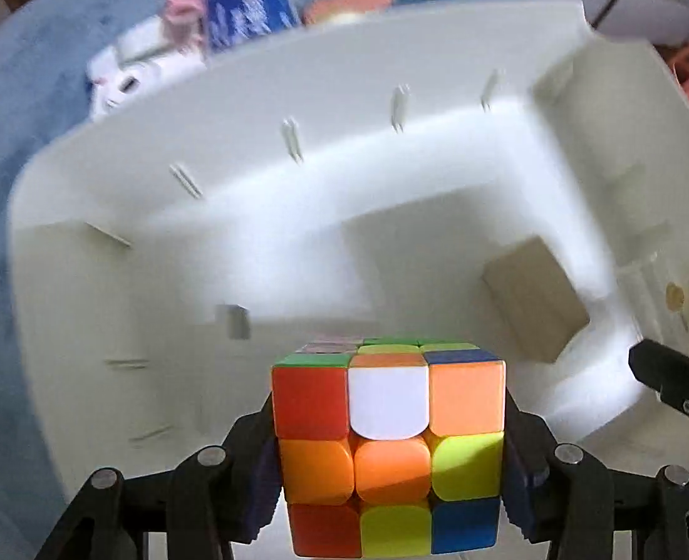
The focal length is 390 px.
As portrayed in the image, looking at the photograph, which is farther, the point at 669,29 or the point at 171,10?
the point at 669,29

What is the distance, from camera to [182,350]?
186mm

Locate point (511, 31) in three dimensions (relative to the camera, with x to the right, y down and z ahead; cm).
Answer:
(7.8, -12.3, 14.7)

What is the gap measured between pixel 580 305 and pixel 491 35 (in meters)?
0.134

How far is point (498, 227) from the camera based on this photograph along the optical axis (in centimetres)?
19.5

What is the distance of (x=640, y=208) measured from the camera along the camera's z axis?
0.576 feet

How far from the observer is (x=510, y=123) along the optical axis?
20.7cm

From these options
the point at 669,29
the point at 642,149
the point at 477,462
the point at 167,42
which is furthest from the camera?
the point at 669,29

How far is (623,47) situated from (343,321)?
21.4 centimetres

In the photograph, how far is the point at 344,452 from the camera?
8.3 centimetres

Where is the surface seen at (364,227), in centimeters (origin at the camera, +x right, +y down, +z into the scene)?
(1.0, -2.7, 19.6)

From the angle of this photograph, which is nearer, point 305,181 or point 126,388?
point 126,388

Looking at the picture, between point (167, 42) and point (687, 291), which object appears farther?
point (167, 42)

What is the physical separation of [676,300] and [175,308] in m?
0.227

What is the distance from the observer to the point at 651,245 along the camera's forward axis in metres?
0.175

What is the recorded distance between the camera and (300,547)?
0.082 metres

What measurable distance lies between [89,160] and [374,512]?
0.168 meters

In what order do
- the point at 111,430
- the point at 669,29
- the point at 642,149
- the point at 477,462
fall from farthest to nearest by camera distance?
1. the point at 669,29
2. the point at 642,149
3. the point at 111,430
4. the point at 477,462

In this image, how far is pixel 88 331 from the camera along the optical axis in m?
0.147

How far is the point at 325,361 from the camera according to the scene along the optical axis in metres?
0.093

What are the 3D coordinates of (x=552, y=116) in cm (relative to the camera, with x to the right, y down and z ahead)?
(13.3, -10.8, 20.8)

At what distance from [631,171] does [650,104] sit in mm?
45
